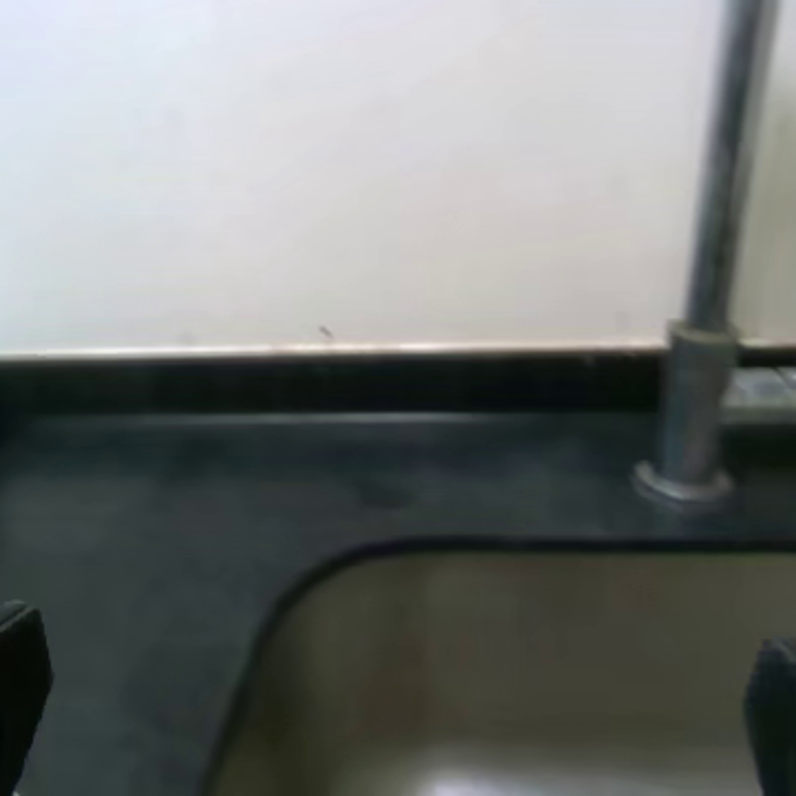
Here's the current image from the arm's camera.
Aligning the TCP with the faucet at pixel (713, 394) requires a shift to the right.
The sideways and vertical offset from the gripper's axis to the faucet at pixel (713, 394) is 17 cm to the right and 11 cm down.
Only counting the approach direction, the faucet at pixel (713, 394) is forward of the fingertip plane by 28 cm.
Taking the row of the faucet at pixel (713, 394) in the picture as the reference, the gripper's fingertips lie below it.
